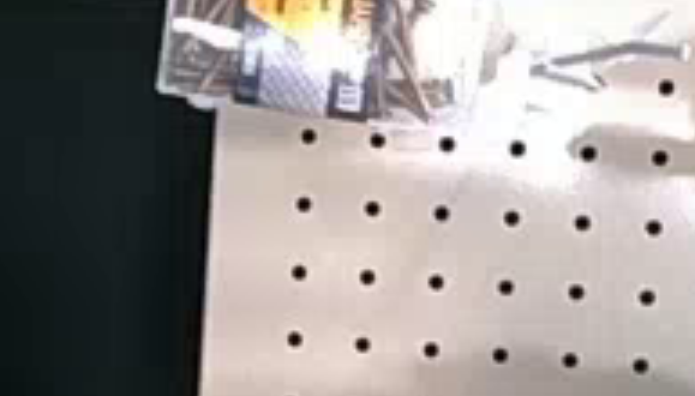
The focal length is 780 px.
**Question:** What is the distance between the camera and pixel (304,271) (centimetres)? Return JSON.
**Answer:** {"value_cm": 33.7}

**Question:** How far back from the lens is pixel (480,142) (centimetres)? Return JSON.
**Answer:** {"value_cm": 33.7}

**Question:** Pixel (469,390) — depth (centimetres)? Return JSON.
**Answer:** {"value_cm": 33.9}

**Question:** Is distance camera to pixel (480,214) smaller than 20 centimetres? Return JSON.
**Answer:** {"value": false}

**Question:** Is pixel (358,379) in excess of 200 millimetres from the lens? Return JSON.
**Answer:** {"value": true}

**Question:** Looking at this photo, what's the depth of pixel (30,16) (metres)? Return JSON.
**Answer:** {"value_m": 0.357}

